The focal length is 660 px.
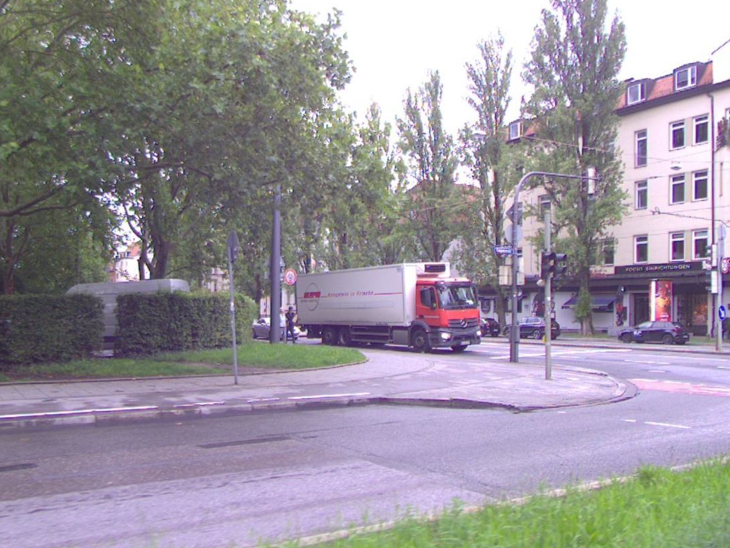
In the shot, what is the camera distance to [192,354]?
16576mm

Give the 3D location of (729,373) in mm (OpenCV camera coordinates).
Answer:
(8954, 2390, 17482)

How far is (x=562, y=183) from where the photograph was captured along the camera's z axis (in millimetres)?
52724

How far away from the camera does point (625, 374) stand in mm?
16830

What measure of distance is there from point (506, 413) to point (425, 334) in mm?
17752

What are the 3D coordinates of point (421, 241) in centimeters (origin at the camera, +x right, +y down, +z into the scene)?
(555, -312, 6819)

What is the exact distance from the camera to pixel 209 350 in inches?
660

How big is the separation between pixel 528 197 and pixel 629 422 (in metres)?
57.2

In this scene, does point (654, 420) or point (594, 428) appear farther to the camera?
point (654, 420)

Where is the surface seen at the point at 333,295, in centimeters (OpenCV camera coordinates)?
(-161, 104, 3269)

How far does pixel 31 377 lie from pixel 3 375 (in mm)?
512

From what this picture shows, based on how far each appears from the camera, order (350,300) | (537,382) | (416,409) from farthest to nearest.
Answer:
(350,300) > (537,382) > (416,409)

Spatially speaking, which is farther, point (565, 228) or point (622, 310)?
point (622, 310)

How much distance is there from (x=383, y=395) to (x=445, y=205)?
161 ft

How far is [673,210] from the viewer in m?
54.8

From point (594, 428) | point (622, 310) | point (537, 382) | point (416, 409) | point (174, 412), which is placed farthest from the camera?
point (622, 310)

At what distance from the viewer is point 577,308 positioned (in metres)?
53.4

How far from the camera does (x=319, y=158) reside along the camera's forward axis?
44.4ft

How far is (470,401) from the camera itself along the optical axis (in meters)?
11.3

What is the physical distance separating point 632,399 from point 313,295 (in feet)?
77.0

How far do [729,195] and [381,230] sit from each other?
32.0m

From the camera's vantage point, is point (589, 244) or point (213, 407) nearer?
point (213, 407)

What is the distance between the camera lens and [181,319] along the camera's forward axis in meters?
18.7
